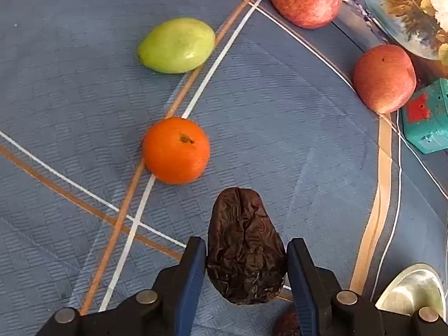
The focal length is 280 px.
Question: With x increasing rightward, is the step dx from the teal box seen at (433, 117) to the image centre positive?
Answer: no

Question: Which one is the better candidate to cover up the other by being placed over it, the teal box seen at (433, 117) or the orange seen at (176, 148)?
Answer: the teal box

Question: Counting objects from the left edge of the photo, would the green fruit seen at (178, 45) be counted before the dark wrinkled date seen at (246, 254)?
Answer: yes

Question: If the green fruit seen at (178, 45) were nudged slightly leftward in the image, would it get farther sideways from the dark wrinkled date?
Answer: yes

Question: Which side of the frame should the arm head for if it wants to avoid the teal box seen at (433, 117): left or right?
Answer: left

